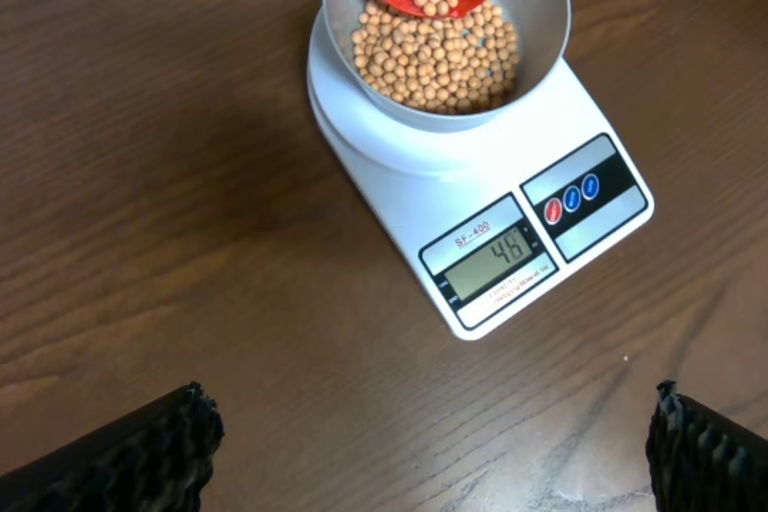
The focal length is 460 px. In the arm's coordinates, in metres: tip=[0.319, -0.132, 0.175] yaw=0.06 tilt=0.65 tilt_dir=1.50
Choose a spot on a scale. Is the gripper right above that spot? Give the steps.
Scale: at (404, 169)
Where the gripper would land: (405, 370)
Error right in the image ~ -0.003 m
Error up in the image ~ 0.110 m
Image right, in the arm's axes = (cos(yaw), sin(yaw)) = (cos(0.06), sin(0.06)) = (0.998, 0.060)
Image up, in the arm's axes = (-sin(yaw), cos(yaw)) = (-0.060, 0.998)
Move = error right * image right + error up * image up = -0.003 * (0.998, 0.060) + 0.110 * (-0.060, 0.998) = (-0.010, 0.110) m
New position = tip + move = (0.319, -0.132) + (-0.010, 0.110) = (0.309, -0.022) m
Length of the move = sqrt((-0.010)**2 + 0.110**2) = 0.110 m
Lined up (within 0.02 m)? 0.110 >= 0.02, so no
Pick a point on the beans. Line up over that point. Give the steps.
Beans: at (434, 64)
Where the gripper would land: (405, 370)
Error right in the image ~ 0.011 m
Error up in the image ~ 0.163 m
Image right, in the arm's axes = (cos(yaw), sin(yaw)) = (cos(0.06), sin(0.06)) = (0.998, 0.060)
Image up, in the arm's axes = (-sin(yaw), cos(yaw)) = (-0.060, 0.998)
Move = error right * image right + error up * image up = 0.011 * (0.998, 0.060) + 0.163 * (-0.060, 0.998) = (0.001, 0.163) m
New position = tip + move = (0.319, -0.132) + (0.001, 0.163) = (0.320, 0.031) m
Length of the move = sqrt(0.001**2 + 0.163**2) = 0.163 m
Lined up to begin with (within 0.02 m)? 0.163 >= 0.02, so no
